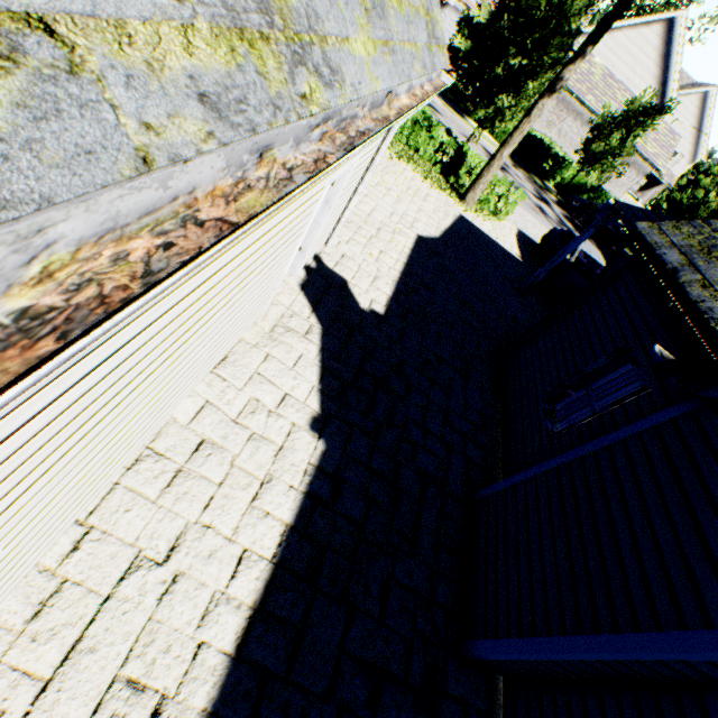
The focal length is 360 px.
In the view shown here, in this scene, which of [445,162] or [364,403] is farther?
[445,162]

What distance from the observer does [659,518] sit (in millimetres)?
3164

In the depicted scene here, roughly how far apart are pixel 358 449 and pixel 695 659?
11.6 ft

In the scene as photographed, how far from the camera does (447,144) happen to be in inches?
552

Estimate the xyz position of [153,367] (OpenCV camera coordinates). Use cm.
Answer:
(-145, 6, 253)

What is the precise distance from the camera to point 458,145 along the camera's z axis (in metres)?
14.0

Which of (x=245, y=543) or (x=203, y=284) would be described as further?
(x=245, y=543)

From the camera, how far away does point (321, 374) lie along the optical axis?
542cm

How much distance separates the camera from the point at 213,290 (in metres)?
2.71

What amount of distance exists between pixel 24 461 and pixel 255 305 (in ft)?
10.4

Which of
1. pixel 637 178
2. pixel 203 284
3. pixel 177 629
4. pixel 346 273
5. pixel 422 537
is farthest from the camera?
pixel 637 178

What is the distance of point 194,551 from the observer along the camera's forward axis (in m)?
3.39

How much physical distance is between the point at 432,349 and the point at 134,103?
6.75m

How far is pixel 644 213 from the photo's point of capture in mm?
7988

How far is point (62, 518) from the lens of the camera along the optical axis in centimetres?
272

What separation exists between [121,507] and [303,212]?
11.2 feet

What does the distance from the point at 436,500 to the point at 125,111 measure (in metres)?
5.32

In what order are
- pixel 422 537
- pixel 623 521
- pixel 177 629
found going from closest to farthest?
1. pixel 177 629
2. pixel 623 521
3. pixel 422 537

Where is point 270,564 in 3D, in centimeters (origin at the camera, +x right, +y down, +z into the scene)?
(-89, 209, 364)

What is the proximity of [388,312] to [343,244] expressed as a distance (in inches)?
76.5

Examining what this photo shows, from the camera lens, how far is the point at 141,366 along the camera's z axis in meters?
2.32

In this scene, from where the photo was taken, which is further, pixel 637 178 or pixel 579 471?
pixel 637 178

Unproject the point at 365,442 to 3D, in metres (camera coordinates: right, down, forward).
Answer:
(0.09, 1.19, 5.10)
